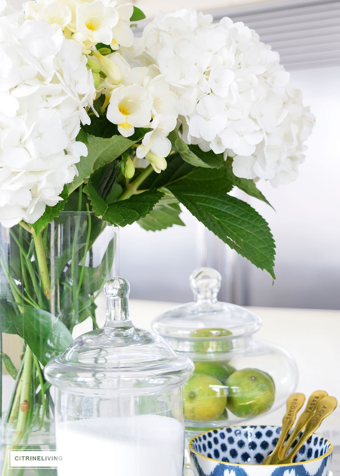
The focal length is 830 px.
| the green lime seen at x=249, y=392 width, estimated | 0.05 meters |
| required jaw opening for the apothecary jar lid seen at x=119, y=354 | 0.12 meters |
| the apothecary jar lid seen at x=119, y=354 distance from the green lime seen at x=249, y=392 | 0.22 meters |
